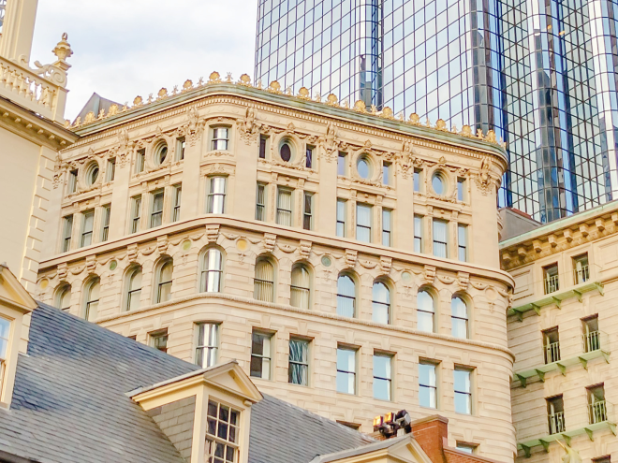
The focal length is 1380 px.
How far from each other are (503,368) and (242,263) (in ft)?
44.7

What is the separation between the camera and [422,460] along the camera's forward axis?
32.3 m

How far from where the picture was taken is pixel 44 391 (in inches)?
1057

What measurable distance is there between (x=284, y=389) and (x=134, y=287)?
9.85 m

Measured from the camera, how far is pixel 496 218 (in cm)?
7123

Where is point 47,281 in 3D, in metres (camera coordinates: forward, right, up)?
(71.00, -13.38, -2.51)

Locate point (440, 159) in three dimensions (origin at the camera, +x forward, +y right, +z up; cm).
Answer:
(7147, 686, 376)

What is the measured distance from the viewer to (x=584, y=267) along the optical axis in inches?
2677

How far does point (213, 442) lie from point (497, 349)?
40.6 metres

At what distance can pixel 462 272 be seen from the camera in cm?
6881

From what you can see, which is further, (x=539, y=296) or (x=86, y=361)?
(x=539, y=296)

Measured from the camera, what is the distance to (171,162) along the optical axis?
224 feet

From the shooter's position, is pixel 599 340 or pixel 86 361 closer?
pixel 86 361

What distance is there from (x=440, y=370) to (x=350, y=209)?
365 inches

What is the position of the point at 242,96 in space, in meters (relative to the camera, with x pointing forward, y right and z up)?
(68.42, -3.33, 6.73)

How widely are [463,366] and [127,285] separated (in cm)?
1678

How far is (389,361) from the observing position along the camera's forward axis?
65.7m

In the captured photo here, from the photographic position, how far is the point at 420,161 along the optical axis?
70876 mm

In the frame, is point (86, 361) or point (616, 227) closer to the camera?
point (86, 361)

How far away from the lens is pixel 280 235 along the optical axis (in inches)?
2608

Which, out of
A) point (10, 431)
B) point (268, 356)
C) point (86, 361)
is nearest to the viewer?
point (10, 431)

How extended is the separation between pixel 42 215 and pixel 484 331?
3881 cm

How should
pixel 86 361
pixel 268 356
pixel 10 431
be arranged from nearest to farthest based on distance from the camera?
pixel 10 431
pixel 86 361
pixel 268 356
